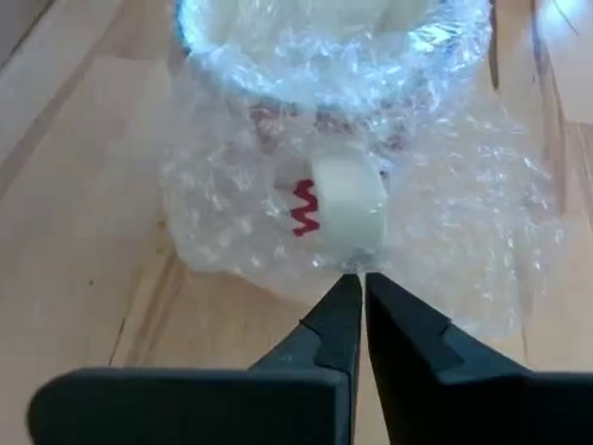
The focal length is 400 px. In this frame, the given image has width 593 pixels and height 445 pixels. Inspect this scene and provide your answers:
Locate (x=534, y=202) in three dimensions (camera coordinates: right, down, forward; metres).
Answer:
(0.133, -0.011, 0.216)

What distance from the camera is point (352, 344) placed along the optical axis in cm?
6.9

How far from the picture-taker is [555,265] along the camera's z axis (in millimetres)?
196

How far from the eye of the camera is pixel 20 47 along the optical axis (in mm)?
264

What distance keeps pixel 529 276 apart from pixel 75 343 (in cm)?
21.0

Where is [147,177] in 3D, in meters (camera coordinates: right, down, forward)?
(-0.078, -0.024, 0.215)

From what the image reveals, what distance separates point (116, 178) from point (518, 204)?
8.53 inches

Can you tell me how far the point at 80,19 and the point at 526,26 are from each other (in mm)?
330

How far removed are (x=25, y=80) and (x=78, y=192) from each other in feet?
0.316

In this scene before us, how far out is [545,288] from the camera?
0.189 m

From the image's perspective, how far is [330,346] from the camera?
2.64 inches

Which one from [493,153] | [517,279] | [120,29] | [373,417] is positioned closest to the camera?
[373,417]

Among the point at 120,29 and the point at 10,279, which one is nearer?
the point at 10,279

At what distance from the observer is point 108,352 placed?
16.7cm

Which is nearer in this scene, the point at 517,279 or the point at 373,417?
the point at 373,417

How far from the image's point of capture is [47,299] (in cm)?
17.8

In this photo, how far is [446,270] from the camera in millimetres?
192
